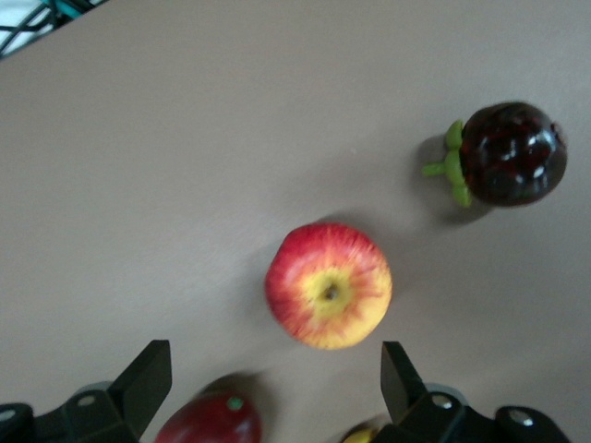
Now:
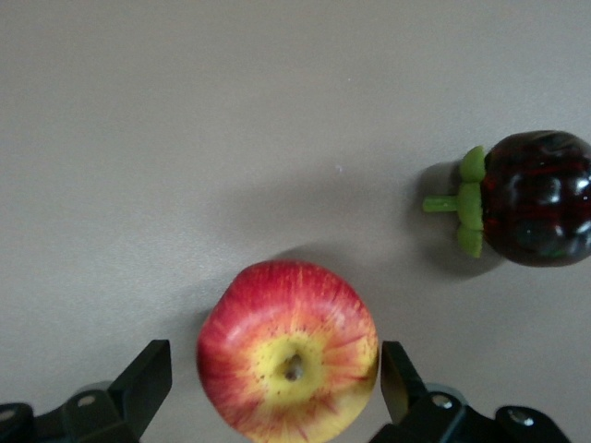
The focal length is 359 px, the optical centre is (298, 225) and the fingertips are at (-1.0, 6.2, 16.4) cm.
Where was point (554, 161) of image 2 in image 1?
[510, 126]
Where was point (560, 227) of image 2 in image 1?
[520, 175]
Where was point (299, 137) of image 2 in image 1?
[320, 130]
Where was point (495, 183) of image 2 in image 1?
[469, 148]
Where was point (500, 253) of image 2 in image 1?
[484, 201]
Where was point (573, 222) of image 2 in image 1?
[529, 170]
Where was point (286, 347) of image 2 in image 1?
[324, 279]
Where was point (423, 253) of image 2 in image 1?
[427, 208]
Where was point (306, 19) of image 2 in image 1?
[314, 38]
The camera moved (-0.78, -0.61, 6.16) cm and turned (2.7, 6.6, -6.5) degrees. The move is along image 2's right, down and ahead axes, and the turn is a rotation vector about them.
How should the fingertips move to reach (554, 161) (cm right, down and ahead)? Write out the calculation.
In image 1: (510, 126)
Lens distortion: small
Without the rotation = (510, 126) rotated by (-2.7, -6.6, 6.5) degrees = (464, 170)
Parallax in x = 464 − 554 = -90 px
Pixels from centre = 464 − 298 = 166 px
Depth = (focal length × move right − pixels from centre × move ahead) / parallax = (359 × (-0.78) − 166 × 6.16) / (-90) = (-280.02 − 1022.56) / (-90) = -1302.58 / (-90) = 14.5 cm
Right of the camera = (x − centre x) × depth / focal length = (554 − 298) × 14.5 / 359 = 10.3 cm
Down from the camera = (y − centre y) × depth / focal length = (161 − 225) × 14.5 / 359 = -2.6 cm
Offset = (right, down, depth) − fingertips = (10.3, -2.6, 14.5) − (-1.0, 6.2, 16.4) = (11.3, -8.8, -1.9) cm
Would the fingertips close on that exact spot? no
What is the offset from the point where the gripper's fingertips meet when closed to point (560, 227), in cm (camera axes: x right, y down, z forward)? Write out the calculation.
In image 1: (520, 175)
Lens distortion: small
Without the rotation = (520, 175) rotated by (-2.7, -6.6, 6.5) degrees = (469, 216)
Parallax in x = 469 − 560 = -91 px
Pixels from centre = 469 − 298 = 171 px
Depth = (focal length × move right − pixels from centre × move ahead) / parallax = (359 × (-0.78) − 171 × 6.16) / (-91) = (-280.02 − 1053.36) / (-91) = -1333.38 / (-91) = 14.7 cm
Right of the camera = (x − centre x) × depth / focal length = (560 − 298) × 14.7 / 359 = 10.7 cm
Down from the camera = (y − centre y) × depth / focal length = (227 − 225) × 14.7 / 359 = 0.1 cm
Offset = (right, down, depth) − fingertips = (10.7, 0.1, 14.7) − (-1.0, 6.2, 16.4) = (11.7, -6.1, -1.7) cm
Would the fingertips close on that exact spot? no
